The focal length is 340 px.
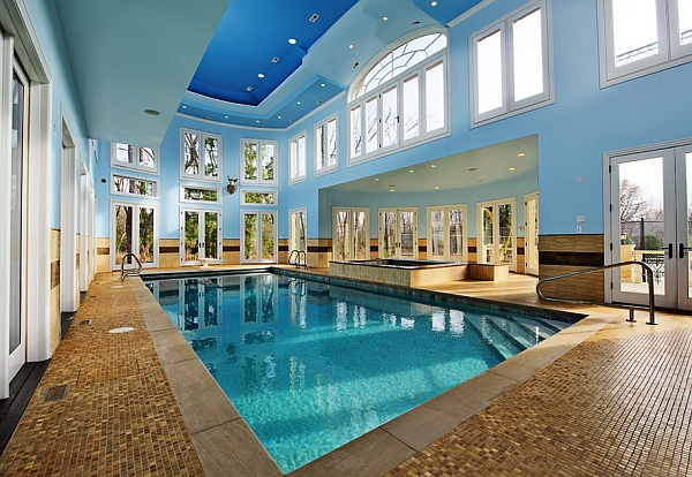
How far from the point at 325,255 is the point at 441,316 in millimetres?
6868

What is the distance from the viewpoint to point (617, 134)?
490 cm

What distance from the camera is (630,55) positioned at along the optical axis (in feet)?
15.7

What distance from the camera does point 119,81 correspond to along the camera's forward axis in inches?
168

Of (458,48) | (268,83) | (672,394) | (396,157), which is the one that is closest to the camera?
(672,394)

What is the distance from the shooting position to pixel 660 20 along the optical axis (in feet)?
15.1

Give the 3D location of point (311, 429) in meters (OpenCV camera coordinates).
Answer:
(-0.22, 1.24, 2.21)

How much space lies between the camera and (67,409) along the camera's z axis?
1.88 m

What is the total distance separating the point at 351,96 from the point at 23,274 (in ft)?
30.9

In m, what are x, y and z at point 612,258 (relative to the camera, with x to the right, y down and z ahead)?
(3.92, 0.30, 4.99)

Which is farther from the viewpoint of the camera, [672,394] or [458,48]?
[458,48]

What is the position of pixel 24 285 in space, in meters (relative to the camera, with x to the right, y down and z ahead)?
(-2.32, 0.34, 2.45)

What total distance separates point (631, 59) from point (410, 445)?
602cm

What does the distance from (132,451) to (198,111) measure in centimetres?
1208

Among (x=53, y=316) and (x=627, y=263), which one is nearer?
(x=53, y=316)

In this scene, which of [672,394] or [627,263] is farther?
[627,263]

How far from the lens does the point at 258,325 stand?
487 cm

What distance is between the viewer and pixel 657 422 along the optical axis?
178 cm

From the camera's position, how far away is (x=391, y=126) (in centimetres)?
885

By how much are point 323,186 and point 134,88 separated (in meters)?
7.25

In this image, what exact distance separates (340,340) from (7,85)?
3.58 metres

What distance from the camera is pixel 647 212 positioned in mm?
4711

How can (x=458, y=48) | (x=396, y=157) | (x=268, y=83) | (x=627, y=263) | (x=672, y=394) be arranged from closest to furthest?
(x=672, y=394)
(x=627, y=263)
(x=458, y=48)
(x=396, y=157)
(x=268, y=83)
